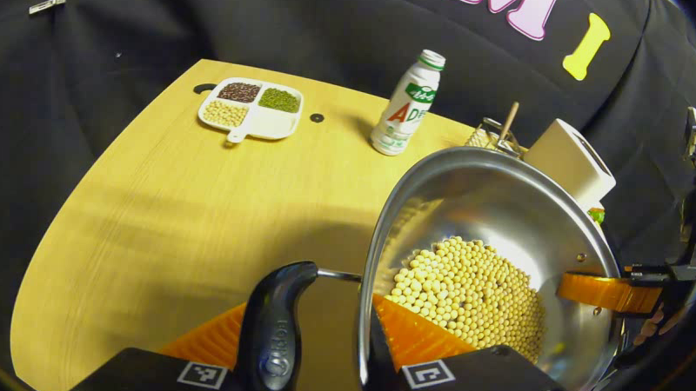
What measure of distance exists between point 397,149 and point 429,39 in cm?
37.6

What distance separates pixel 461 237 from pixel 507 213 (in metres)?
0.054

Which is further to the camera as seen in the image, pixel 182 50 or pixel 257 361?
pixel 182 50

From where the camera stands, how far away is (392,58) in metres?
0.606

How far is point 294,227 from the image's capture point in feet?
1.047

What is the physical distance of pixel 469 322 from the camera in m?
0.176

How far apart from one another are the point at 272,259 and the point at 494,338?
0.233 meters

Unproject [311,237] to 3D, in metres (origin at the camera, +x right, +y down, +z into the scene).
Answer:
(-0.042, 0.056, 0.317)

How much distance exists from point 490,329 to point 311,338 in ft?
0.527

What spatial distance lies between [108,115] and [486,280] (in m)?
0.850

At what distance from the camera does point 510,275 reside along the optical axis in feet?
0.711

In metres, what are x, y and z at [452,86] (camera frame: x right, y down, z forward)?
(0.298, -0.331, 0.677)

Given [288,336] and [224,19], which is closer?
[288,336]

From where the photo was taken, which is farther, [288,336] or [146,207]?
[146,207]

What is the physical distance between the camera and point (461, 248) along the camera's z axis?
220 millimetres

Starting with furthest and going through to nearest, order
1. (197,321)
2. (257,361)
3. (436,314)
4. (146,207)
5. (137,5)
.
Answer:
1. (137,5)
2. (146,207)
3. (197,321)
4. (436,314)
5. (257,361)

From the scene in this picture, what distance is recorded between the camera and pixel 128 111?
532 mm

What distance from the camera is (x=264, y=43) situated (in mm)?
515

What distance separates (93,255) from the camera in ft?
0.626

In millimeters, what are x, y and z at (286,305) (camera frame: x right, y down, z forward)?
(-22, 48, 97)

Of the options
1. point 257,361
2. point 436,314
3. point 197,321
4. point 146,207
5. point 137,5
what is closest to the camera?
point 257,361

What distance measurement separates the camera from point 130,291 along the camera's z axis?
19.2 cm

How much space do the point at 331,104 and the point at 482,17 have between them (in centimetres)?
48.9
